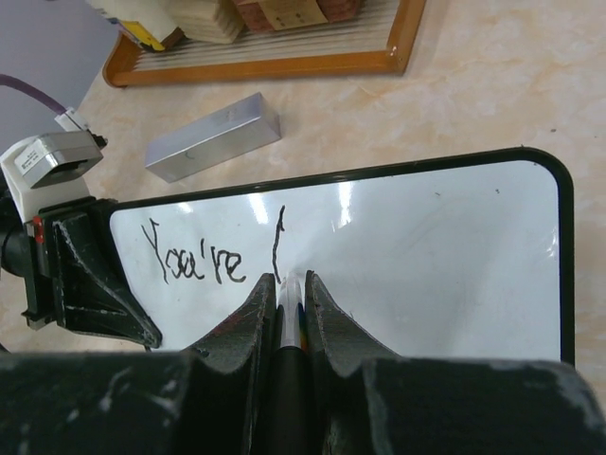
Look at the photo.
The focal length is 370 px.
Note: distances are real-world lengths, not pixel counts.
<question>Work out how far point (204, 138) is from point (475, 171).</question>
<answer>Point (204, 138) and point (475, 171) are 32.4 cm apart.</answer>
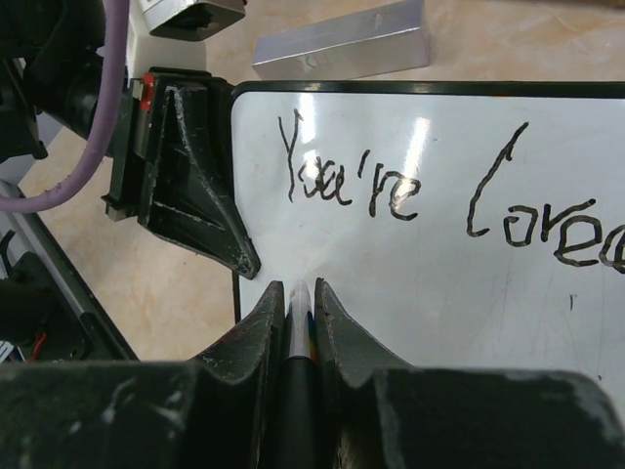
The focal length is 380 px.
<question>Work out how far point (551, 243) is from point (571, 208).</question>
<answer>Point (551, 243) and point (571, 208) are 1.6 cm apart.</answer>
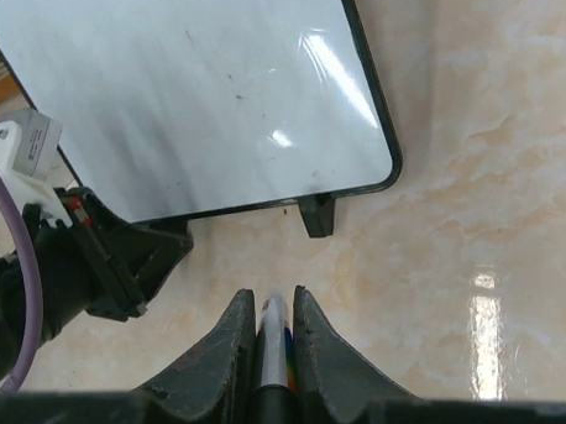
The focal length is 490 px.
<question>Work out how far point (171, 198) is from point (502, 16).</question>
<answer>Point (171, 198) and point (502, 16) are 25.9 cm apart.</answer>
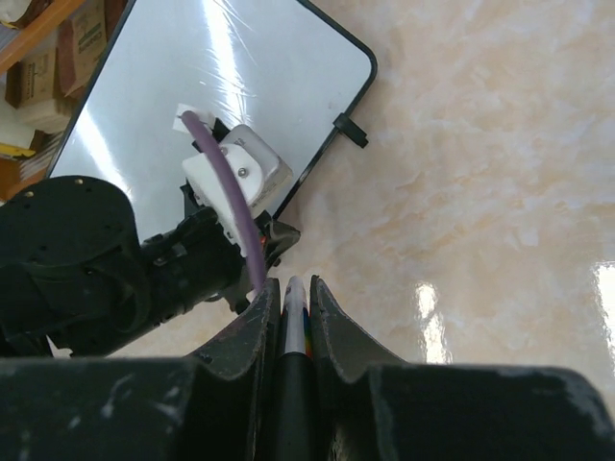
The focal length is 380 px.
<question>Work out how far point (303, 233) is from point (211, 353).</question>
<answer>Point (303, 233) and point (211, 353) are 30.8 cm apart.</answer>
